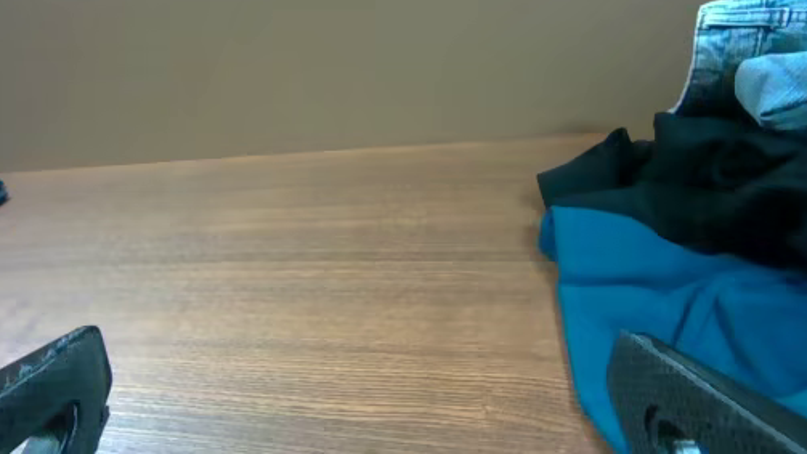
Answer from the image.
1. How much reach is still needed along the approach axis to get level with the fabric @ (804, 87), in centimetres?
23.2 centimetres
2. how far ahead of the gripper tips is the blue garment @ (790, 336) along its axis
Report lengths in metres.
0.138 metres
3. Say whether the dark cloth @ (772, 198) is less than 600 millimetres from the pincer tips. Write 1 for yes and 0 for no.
1
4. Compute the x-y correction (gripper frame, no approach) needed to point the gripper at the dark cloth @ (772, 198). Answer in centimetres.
right: 22.4 centimetres; down: 6.6 centimetres
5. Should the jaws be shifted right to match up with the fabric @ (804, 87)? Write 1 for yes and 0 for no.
1
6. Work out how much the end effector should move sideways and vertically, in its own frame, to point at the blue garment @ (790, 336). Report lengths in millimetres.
right: 219 millimetres; down: 123 millimetres
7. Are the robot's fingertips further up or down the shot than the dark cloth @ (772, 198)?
down
